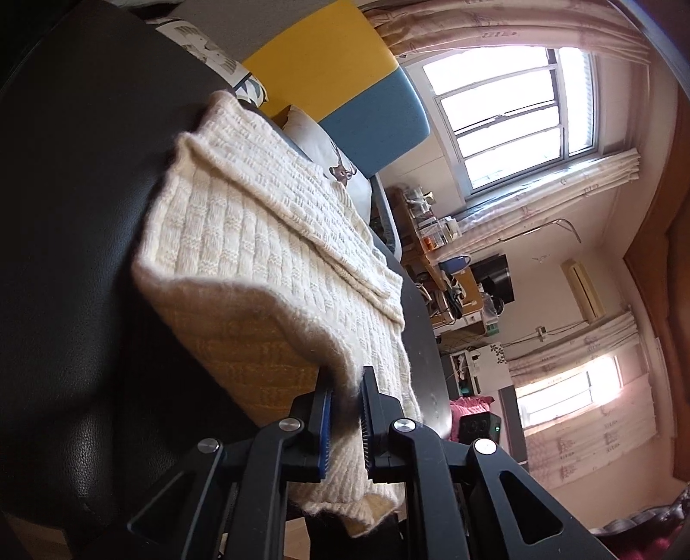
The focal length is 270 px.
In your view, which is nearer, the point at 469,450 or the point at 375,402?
the point at 469,450

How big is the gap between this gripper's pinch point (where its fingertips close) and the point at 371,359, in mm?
227

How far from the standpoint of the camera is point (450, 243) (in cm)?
172.4

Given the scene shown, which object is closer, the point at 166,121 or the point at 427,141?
the point at 166,121

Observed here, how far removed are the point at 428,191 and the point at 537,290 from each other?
216.5cm

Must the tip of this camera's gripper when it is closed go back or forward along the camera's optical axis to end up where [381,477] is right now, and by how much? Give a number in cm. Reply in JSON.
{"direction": "back", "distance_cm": 6.5}

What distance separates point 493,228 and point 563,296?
6.170 ft

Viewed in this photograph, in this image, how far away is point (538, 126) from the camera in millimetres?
1103

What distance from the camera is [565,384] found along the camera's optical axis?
6.990 feet

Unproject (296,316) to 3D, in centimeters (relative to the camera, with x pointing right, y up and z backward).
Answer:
(-2.0, -0.6, -11.0)

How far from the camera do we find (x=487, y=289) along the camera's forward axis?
2528mm

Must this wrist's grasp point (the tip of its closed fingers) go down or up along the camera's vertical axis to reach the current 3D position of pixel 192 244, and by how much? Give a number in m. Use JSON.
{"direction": "up", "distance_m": 0.077}

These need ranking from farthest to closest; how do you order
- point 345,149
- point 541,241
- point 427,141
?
1. point 541,241
2. point 427,141
3. point 345,149

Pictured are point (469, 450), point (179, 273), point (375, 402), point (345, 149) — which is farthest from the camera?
point (345, 149)

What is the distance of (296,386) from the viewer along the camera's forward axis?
4.90 inches

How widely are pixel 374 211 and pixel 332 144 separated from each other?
1.120 ft

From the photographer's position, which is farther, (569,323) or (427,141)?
(569,323)

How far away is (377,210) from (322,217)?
785 mm

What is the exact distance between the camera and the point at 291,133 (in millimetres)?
714

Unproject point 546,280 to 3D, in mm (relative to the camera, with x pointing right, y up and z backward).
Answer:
(2492, 270, -2566)

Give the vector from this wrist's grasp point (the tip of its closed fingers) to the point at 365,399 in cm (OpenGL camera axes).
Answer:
(0.9, -0.2, 3.4)

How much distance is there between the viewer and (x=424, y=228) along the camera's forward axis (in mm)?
1427

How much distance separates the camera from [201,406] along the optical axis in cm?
15.4

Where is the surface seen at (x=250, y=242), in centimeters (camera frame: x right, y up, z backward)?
(-8.3, 5.3, -22.2)

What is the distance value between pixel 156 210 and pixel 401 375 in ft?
1.328

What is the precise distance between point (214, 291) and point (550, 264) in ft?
11.671

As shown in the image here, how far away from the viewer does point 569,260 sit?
2.396 meters
